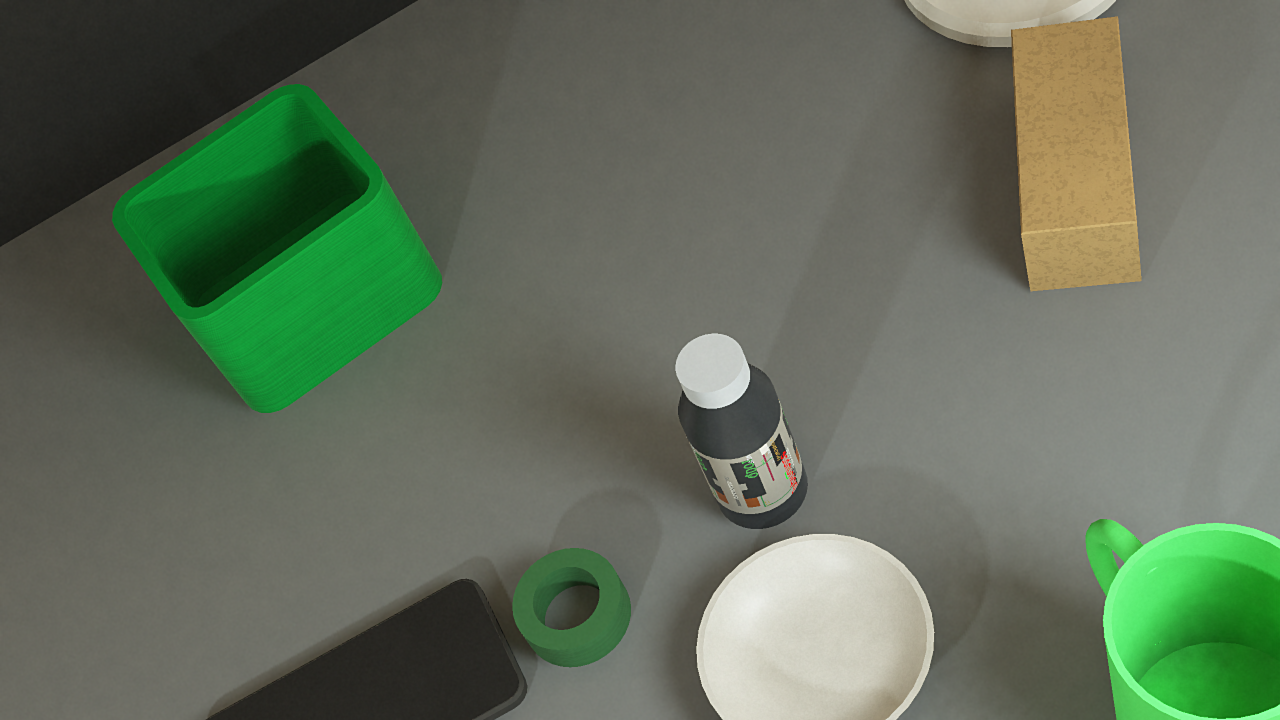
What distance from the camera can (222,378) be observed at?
103.7 centimetres

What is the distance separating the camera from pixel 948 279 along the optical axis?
37.46 inches

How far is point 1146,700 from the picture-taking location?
0.702m

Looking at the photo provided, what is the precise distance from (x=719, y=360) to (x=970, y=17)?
0.977ft

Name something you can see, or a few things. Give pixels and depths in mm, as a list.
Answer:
- bottle (739, 433): 837 mm
- box (1074, 156): 913 mm

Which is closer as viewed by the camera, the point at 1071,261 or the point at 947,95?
the point at 1071,261

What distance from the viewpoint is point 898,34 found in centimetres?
104.8

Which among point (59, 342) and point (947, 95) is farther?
point (59, 342)

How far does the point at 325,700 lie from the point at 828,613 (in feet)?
0.782

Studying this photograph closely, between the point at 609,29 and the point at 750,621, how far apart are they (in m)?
0.394

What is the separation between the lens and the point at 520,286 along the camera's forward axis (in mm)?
1019

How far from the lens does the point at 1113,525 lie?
2.493 ft

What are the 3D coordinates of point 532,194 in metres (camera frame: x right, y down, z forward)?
(-0.058, -0.090, 1.052)

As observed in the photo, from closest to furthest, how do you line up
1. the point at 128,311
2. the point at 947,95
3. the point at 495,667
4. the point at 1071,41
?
the point at 495,667 < the point at 1071,41 < the point at 947,95 < the point at 128,311

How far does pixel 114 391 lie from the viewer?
1052 mm

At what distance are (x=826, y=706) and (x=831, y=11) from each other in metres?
0.413

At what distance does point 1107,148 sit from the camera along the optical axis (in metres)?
0.911

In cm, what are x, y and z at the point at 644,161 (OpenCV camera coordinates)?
(0.2, -10.7, 104.5)
